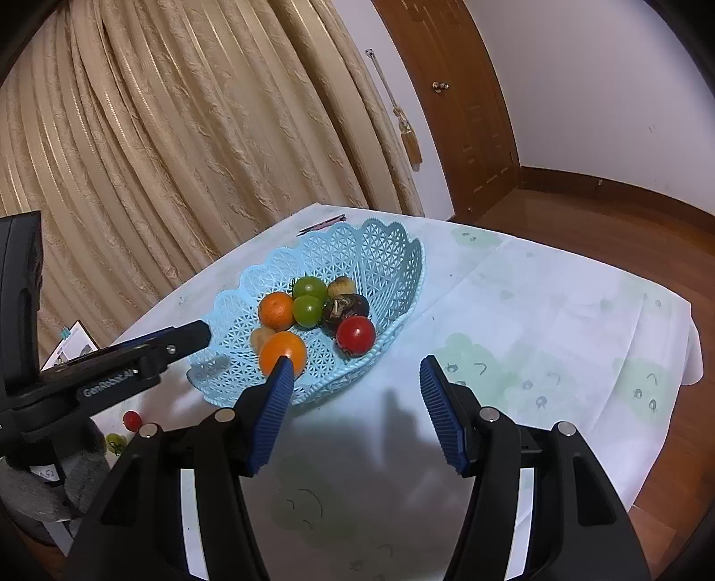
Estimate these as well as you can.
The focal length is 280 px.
lens-to-spot at x=576, y=339 distance (millimetres) = 135
camera-to-spot at x=378, y=465 distance (millimetres) = 133
depth of the spot at x=470, y=369 (millimetres) = 159
the spot at x=500, y=394–the spot at x=415, y=178 distance (millimetres) = 1413
closer one (the spot at x=225, y=94, the spot at x=500, y=394) = spot at x=500, y=394
